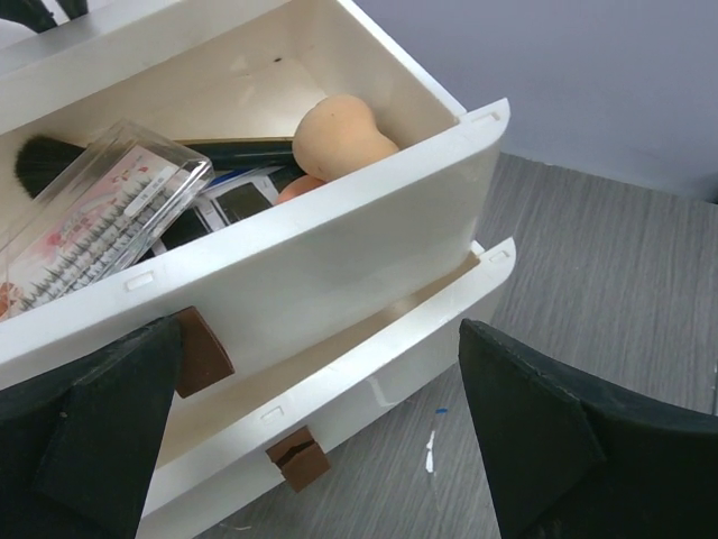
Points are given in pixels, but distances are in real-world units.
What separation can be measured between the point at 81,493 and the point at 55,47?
17.2cm

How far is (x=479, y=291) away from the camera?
0.675 ft

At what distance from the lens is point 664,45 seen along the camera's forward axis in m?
0.38

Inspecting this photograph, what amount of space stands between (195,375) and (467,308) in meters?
0.11

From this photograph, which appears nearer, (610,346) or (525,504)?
(525,504)

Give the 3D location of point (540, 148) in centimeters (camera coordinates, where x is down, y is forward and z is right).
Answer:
(-12.1, 49.7, 18.0)

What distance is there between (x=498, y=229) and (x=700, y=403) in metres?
0.18

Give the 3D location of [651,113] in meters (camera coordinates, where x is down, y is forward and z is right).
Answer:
(-0.133, 0.428, 0.249)

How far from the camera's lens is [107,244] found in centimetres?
20.2

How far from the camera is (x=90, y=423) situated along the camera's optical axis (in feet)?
0.29

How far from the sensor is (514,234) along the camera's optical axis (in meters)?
0.41

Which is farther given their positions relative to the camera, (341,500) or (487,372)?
(341,500)

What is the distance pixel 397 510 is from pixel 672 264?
0.908 feet

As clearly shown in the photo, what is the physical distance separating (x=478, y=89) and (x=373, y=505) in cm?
37.8

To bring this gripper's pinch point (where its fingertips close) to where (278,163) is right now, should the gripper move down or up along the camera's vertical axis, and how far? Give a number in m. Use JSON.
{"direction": "up", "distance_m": 0.072}

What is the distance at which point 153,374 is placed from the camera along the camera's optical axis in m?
0.12

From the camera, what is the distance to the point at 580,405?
82mm

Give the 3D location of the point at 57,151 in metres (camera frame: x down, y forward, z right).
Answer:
(-0.061, 0.238, -0.155)

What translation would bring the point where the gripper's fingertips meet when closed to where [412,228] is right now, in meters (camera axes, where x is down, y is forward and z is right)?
(-0.033, 0.022, 0.031)

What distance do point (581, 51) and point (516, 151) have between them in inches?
4.60

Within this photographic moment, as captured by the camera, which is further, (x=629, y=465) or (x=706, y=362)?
(x=706, y=362)

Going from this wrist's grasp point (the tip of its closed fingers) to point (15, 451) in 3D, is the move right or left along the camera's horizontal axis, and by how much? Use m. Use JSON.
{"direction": "left", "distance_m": 0.038}

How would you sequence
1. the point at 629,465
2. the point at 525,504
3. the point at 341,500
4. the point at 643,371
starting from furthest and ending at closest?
the point at 643,371
the point at 341,500
the point at 525,504
the point at 629,465

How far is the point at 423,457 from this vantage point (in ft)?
1.04

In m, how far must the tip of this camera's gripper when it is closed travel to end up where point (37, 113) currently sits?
0.15

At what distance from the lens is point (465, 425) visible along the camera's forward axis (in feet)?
1.07

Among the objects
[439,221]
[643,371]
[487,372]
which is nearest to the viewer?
[487,372]
